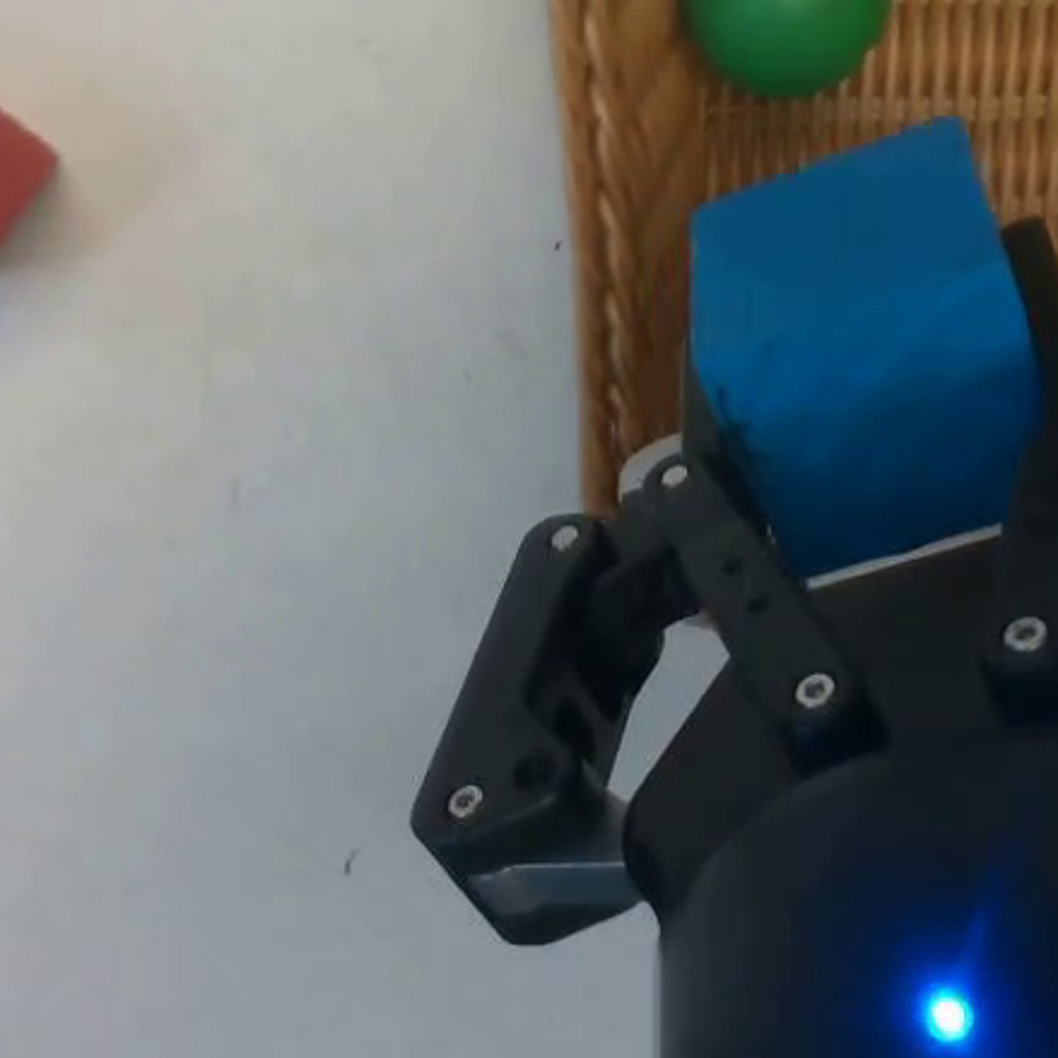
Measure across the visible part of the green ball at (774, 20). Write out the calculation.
Physical span: about 4.0 cm
Opposite edges: (685, 20), (885, 20)
Span in the image = 885 - 685 = 200 px
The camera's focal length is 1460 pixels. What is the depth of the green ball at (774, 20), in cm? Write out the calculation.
Depth = focal length * physical span / span in the image = 1460 * 4.0 / 200 = 29.2 cm
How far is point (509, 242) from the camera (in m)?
0.38
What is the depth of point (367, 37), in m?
0.34
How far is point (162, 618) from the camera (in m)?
0.46
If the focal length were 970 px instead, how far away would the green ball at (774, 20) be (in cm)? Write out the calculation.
Depth = focal length * physical span / span in the image = 970 * 4.0 / 200 = 19.4 cm
